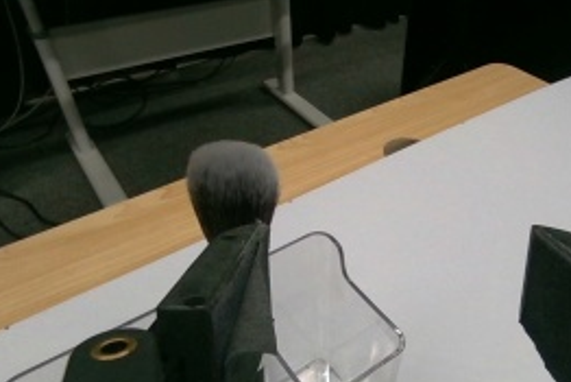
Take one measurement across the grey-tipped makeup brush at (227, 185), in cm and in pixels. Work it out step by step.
Physical span ≈ 2.9 cm
Endpoints: (189, 197), (275, 172)
Span in the image = √((275 - 189)² + (197 - 172)²) = 90 px
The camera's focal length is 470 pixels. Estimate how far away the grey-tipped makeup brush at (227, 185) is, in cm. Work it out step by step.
Distance = focal length × physical span / span in the image = 470 × 2.9 / 90 = 15.1 cm
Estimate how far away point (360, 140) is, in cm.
47.9
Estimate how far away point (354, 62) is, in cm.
214.3
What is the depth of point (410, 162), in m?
0.42
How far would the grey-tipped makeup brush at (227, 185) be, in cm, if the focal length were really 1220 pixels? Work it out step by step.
Distance = focal length × physical span / span in the image = 1220 × 2.9 / 90 = 39.3 cm
